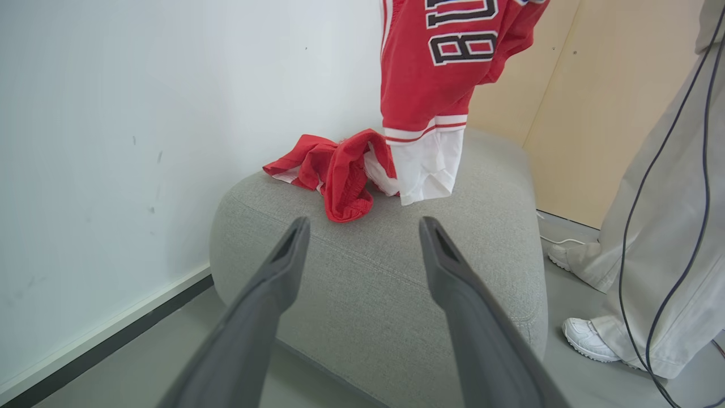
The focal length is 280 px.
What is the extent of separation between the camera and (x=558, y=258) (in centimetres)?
99.1

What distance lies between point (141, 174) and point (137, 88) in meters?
0.136

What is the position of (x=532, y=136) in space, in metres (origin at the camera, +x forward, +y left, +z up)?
(1.336, -0.839, 0.395)

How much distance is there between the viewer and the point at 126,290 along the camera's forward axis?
1.564 feet

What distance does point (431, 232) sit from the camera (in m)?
0.102

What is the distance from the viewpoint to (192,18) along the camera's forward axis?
1.394 feet

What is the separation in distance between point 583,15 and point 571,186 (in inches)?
29.58

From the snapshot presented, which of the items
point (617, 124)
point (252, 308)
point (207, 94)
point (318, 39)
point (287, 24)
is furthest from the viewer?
point (617, 124)

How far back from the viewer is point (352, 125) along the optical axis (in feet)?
3.321

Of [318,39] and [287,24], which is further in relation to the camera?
[318,39]

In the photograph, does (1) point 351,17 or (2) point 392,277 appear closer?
(2) point 392,277

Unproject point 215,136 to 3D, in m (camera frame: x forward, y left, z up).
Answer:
(0.540, 0.299, 0.161)

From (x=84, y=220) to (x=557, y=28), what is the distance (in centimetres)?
167.4

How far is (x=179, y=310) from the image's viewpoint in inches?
23.09

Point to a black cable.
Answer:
(658, 314)

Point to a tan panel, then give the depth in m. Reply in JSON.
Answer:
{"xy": [612, 102], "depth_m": 1.145}

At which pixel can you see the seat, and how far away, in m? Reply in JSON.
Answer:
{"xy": [396, 283], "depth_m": 0.355}

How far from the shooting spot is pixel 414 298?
13.70 inches

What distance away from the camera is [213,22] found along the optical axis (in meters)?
0.457

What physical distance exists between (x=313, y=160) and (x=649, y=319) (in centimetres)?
82.5
